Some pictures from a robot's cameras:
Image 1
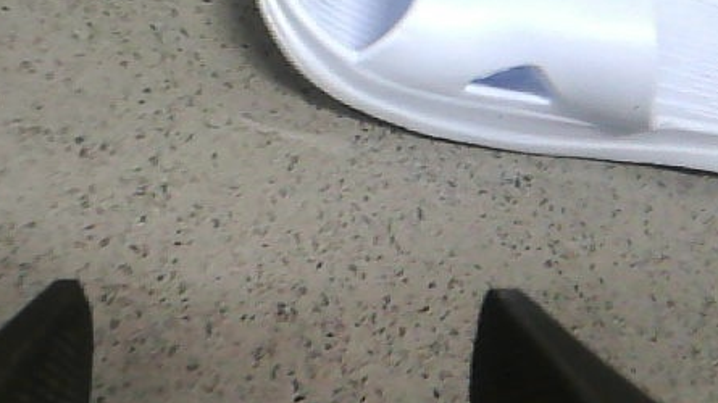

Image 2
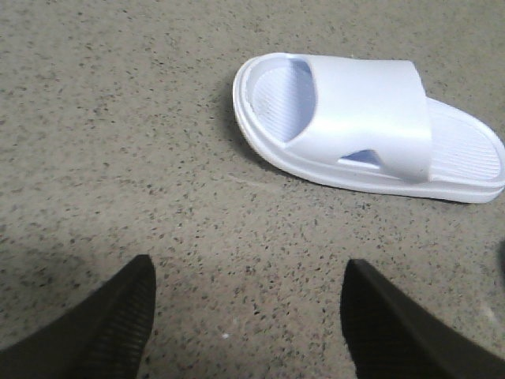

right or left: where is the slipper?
right

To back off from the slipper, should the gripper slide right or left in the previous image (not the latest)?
left

